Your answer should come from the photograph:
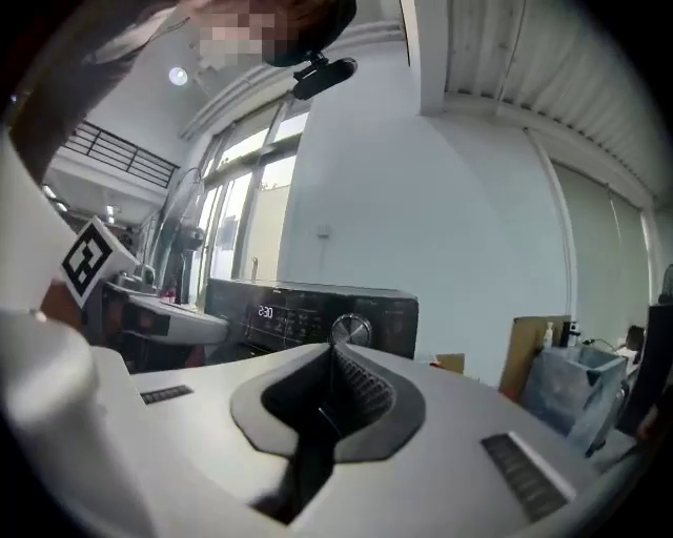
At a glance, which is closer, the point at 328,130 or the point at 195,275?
the point at 328,130

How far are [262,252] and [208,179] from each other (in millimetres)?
2558

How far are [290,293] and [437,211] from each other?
41.39 inches

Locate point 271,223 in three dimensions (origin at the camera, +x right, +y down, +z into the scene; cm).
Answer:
(-79.7, -54.3, 181.9)

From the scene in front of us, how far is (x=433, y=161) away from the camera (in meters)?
0.935

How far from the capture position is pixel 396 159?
3.376ft

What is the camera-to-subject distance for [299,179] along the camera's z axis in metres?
1.306

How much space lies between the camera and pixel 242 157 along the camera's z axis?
7.044 ft

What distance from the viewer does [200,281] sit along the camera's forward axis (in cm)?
220.1

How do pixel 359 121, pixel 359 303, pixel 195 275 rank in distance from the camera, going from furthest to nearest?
pixel 195 275 → pixel 359 121 → pixel 359 303

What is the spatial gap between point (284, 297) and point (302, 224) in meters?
1.042

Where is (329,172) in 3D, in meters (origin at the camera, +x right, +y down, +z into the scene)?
(-0.062, -0.793, 1.209)

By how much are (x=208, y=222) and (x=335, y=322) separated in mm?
3224

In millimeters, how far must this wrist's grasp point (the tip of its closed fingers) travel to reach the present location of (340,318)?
144

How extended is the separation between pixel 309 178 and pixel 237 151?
8.623 ft

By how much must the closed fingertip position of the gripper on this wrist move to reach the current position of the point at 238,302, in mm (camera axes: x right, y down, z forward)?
(-230, 30, 234)

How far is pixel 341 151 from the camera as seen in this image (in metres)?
1.198

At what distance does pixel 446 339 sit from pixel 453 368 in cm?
18.0

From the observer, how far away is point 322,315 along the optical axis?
26.0 centimetres

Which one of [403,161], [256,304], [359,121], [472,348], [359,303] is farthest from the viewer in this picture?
[359,121]

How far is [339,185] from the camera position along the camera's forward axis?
3.814ft

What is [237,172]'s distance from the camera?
2231 millimetres

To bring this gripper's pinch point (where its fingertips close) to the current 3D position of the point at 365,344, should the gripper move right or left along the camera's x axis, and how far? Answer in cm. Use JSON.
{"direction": "right", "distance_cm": 4.9}

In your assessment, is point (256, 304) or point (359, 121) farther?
point (359, 121)

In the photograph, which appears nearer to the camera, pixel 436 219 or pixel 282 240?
pixel 436 219

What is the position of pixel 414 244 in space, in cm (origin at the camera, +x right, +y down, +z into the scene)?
(48.9, -14.7, 93.4)

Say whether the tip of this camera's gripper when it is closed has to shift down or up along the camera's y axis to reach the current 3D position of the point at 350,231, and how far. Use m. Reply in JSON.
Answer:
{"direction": "up", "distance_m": 0.305}
